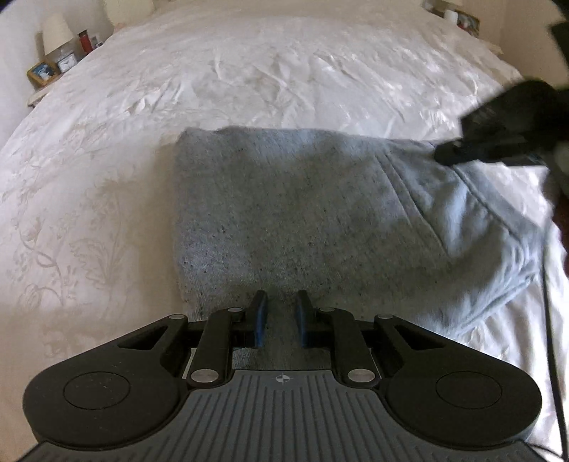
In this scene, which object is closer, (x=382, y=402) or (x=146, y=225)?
(x=382, y=402)

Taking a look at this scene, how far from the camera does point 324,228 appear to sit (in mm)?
166

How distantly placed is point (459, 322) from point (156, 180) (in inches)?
10.09

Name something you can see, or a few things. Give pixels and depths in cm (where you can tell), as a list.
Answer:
- lamp (57,34)
- grey pants (302,213): 17.3 cm
- white bed (106,177): 21.7 cm

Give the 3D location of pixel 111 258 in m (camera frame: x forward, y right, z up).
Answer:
(0.175, -0.131, -0.014)

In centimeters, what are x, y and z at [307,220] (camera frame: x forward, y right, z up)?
(17.0, 1.6, 1.3)

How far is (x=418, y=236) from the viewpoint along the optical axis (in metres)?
0.16

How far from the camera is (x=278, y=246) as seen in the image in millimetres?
162

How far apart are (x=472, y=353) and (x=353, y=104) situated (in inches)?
10.68

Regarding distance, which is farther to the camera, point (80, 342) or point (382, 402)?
point (80, 342)

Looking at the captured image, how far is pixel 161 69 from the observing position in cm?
35.0

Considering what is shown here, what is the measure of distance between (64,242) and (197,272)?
0.15m

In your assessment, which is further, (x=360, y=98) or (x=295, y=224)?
(x=360, y=98)

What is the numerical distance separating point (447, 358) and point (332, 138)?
7.47 inches

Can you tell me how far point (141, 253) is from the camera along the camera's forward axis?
18.1cm

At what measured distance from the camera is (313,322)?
10.2 cm

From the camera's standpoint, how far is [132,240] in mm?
185

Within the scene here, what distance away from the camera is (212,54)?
35.9 cm
